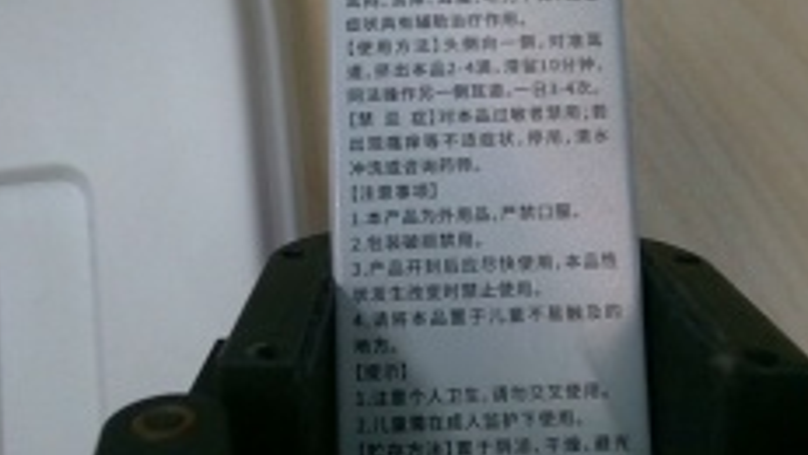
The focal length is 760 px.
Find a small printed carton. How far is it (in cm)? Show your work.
Location: (477, 253)
Edge pixels: (334, 240), (635, 235)
Size in pixels = √((635 − 334)² + (240 − 235)²) = 301 px
True size ≈ 3.4 cm
Depth = focal length × true size ÷ size in pixels = 760 × 3.4 ÷ 301 = 8.6 cm
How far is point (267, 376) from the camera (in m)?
0.070
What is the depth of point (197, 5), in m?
0.154
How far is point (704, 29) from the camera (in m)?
0.179
